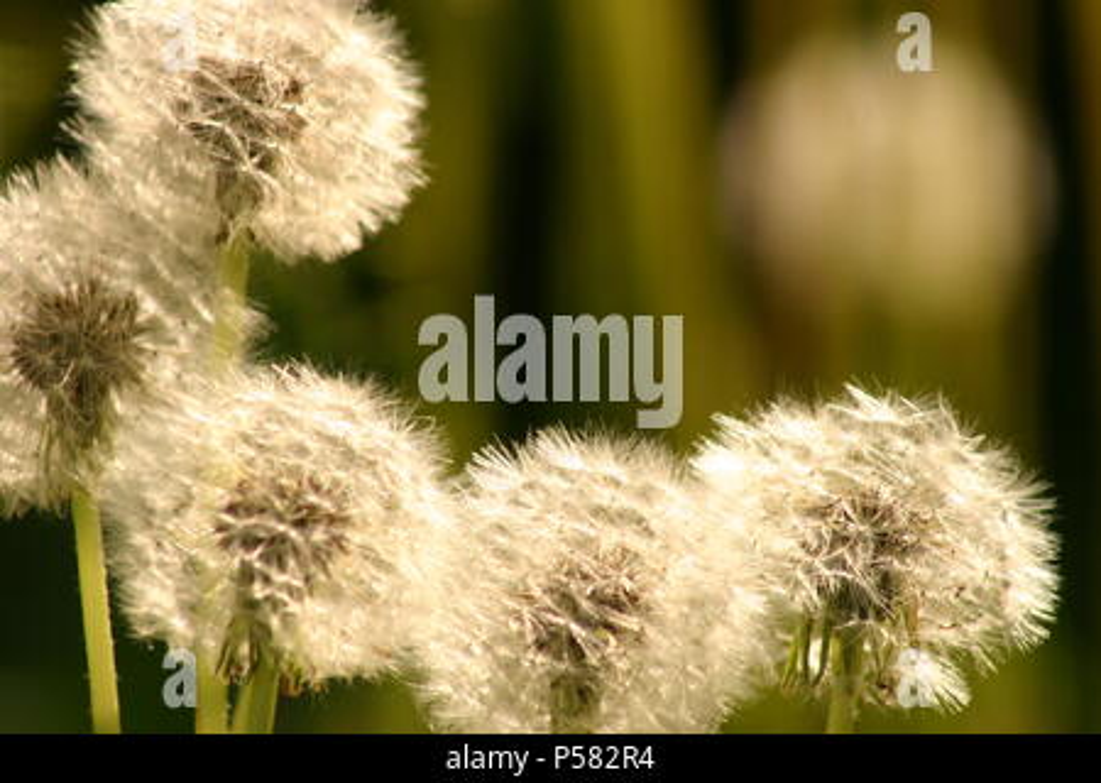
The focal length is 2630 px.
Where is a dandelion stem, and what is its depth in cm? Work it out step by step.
Pixel: (221, 360)
Edges: (206, 732), (240, 233)
Span in the image = sqrt((240 - 206)**2 + (732 - 233)**2) = 500 px
Physical span ~ 6.0 cm
Depth = focal length * physical span / span in the image = 2630 * 6.0 / 500 = 31.6 cm
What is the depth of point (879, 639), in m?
0.315
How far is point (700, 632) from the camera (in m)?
0.310
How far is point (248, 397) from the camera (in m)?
0.313
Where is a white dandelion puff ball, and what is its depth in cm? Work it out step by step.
Pixel: (889, 537)
Edges: (720, 417), (1041, 639)
Span in the image = sqrt((1041 - 720)**2 + (639 - 417)**2) = 390 px
Physical span ~ 4.8 cm
Depth = focal length * physical span / span in the image = 2630 * 4.8 / 390 = 32.4 cm
